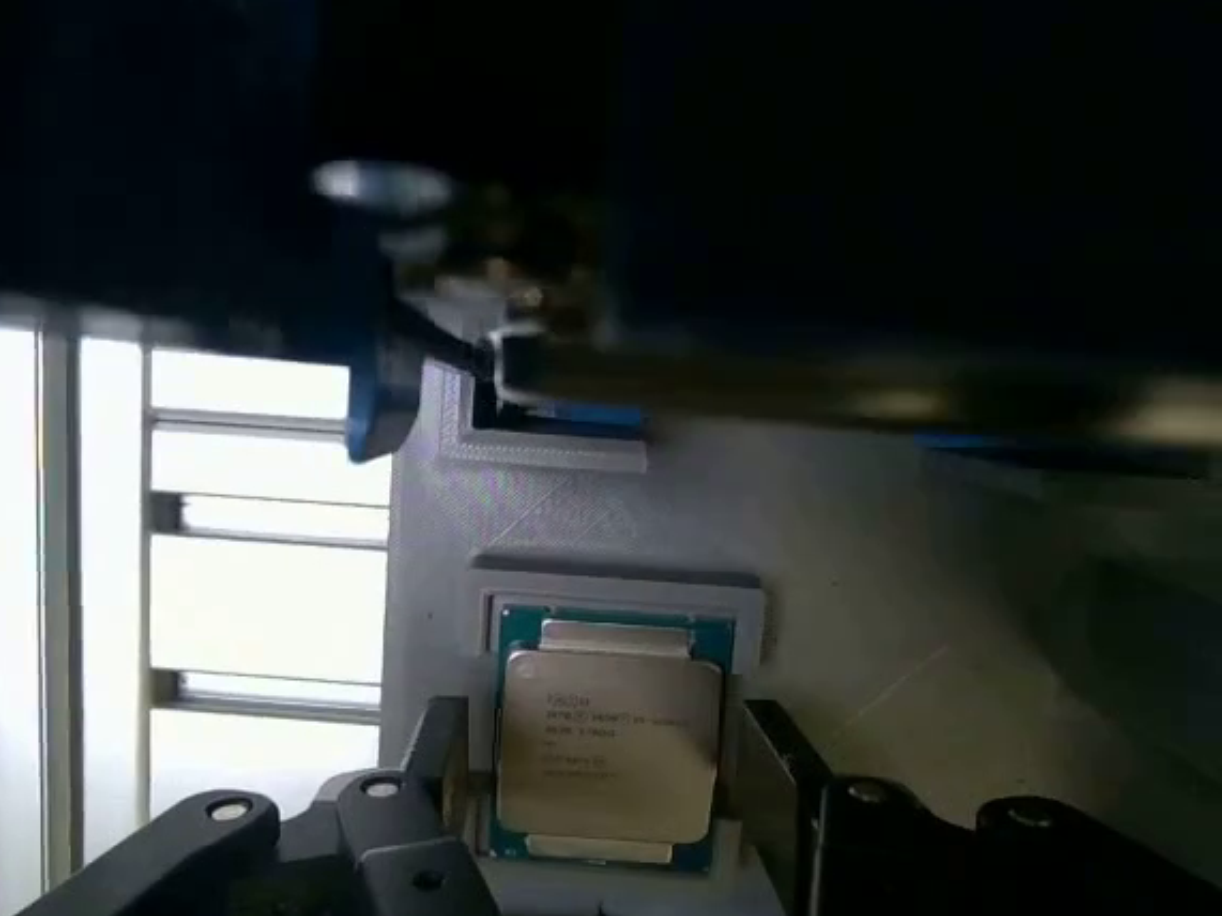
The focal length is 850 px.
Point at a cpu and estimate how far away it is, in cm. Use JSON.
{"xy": [606, 737], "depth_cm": 16.0}
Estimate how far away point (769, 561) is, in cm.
17.0
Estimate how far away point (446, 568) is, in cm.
17.1
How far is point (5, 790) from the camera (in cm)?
18.6
